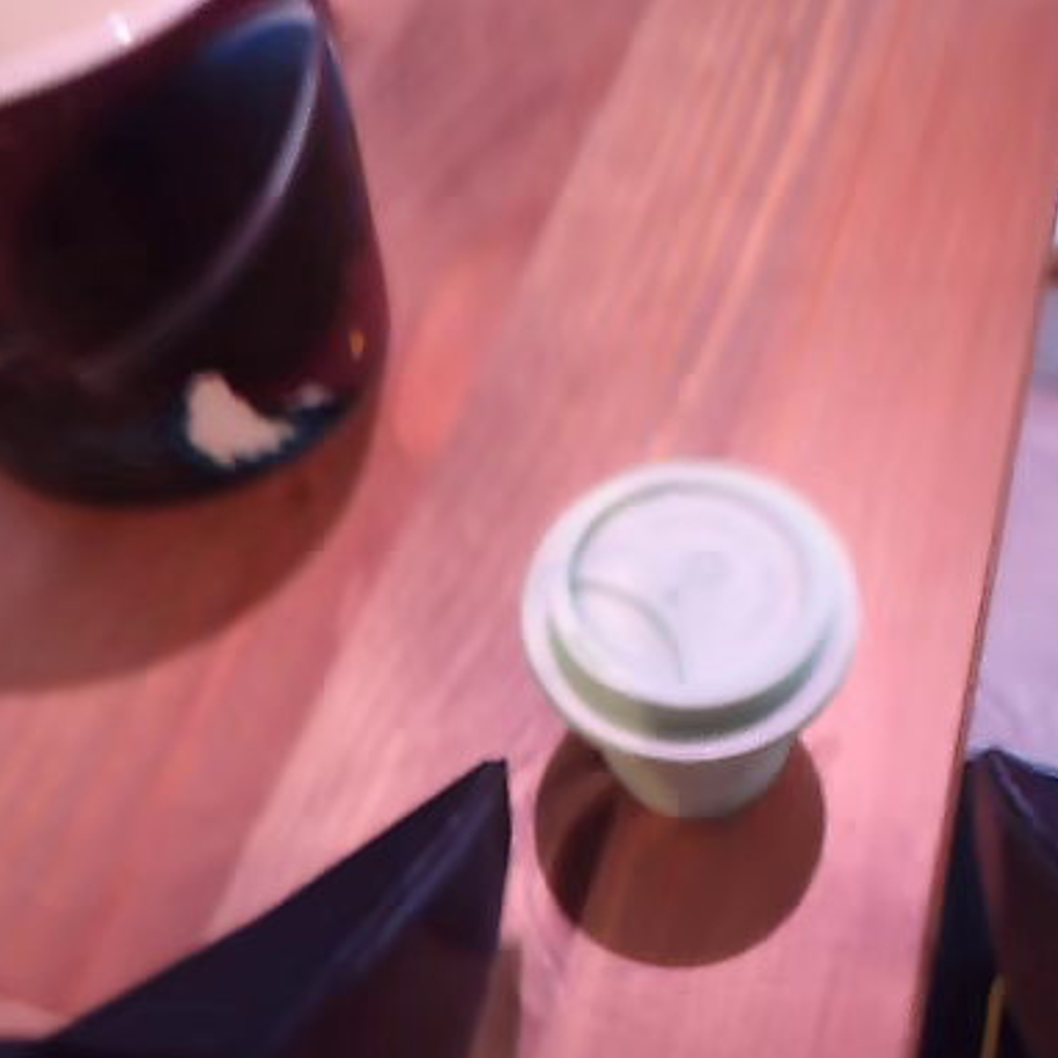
Hey, how wide's the pale mint-green coffee capsule at [688, 624], in centimeters? Leave out the unit. 3.6
depth from camera for the pale mint-green coffee capsule at [688, 624]
In centimeters, please. Leave out the unit. 13.1
Measure how far the wooden table at [735, 175] and the dark coffee cup at [73, 228] are from each other. In centimeters, please. Leave out the unit. 12.0
